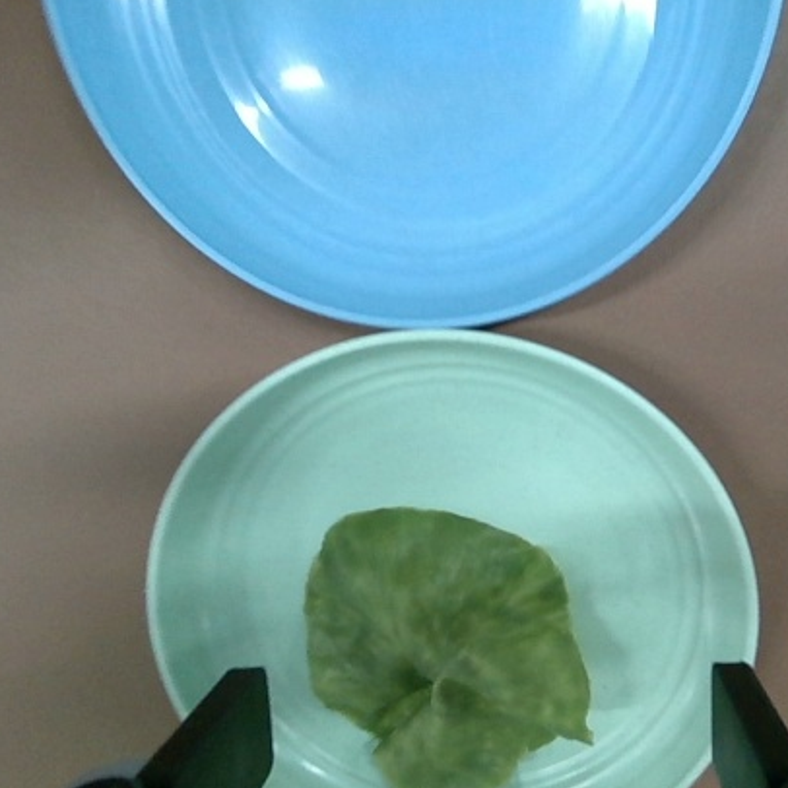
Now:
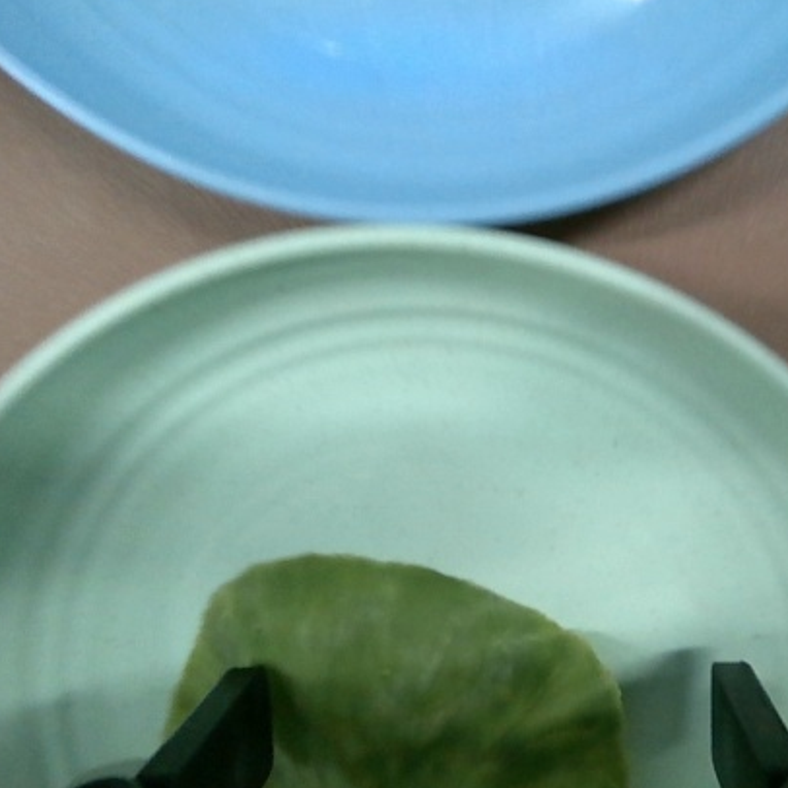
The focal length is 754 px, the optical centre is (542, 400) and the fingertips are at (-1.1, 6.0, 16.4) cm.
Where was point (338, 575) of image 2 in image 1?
[398, 518]
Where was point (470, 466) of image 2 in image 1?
[473, 450]
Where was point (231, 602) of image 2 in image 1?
[335, 537]
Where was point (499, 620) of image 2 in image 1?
[494, 540]
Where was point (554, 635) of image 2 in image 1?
[527, 549]
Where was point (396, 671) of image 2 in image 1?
[436, 571]
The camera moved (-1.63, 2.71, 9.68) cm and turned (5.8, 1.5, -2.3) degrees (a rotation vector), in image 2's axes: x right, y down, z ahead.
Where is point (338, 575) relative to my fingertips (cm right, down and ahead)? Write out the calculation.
Match in image 1: (398, 518)
Lens distortion: small
With the camera's turn undone = (398, 518) rotated by (-5.8, -1.5, 2.3) degrees = (368, 592)
Parallax in x = 368 - 338 = 30 px
Pixels from centre = 368 - 542 = -174 px
Depth = (focal length * move right - pixels from centre * move ahead) / parallax = (754 * (-1.63) - (-174) * 9.68) / 30 = (-1229.02 - (-1684.32)) / 30 = 455.3 / 30 = 15.2 cm
Right of the camera = (x - centre x) * depth / focal length = (338 - 542) * 15.2 / 754 = -4.1 cm
Down from the camera = (y - centre y) * depth / focal length = (575 - 400) * 15.2 / 754 = 3.5 cm
Offset = (right, down, depth) - fingertips = (-4.1, 3.5, 15.2) - (-1.1, 6.0, 16.4) = (-3.0, -2.5, -1.2) cm
Is that point where the fingertips would close? no
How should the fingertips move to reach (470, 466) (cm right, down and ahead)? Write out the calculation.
Match in image 1: (473, 450)
Lens distortion: small
With the camera's turn undone = (473, 450) rotated by (-5.8, -1.5, 2.3) degrees = (449, 524)
Parallax in y = 524 - 466 = 58 px
Pixels from centre = 524 - 400 = 124 px
Depth = (focal length * move down - pixels from centre * move ahead) / parallax = (754 * 2.71 - 124 * 9.68) / 58 = (2043.34 - 1200.32) / 58 = 843.02 / 58 = 14.5 cm
Right of the camera = (x - centre x) * depth / focal length = (470 - 542) * 14.5 / 754 = -1.4 cm
Down from the camera = (y - centre y) * depth / focal length = (466 - 400) * 14.5 / 754 = 1.3 cm
Offset = (right, down, depth) - fingertips = (-1.4, 1.3, 14.5) - (-1.1, 6.0, 16.4) = (-0.3, -4.7, -1.9) cm
Is that point where the fingertips would close? no
